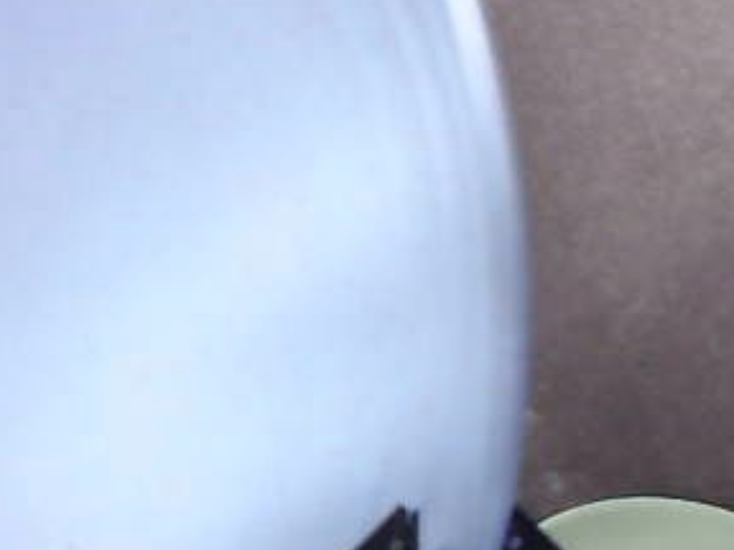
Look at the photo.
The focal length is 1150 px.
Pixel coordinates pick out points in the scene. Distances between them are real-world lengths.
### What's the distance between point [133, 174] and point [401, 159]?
45 millimetres

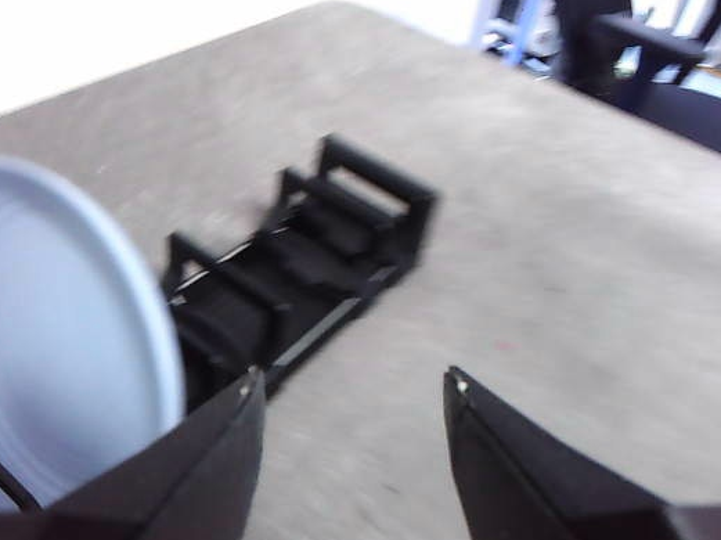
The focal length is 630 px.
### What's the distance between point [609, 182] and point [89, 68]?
588 millimetres

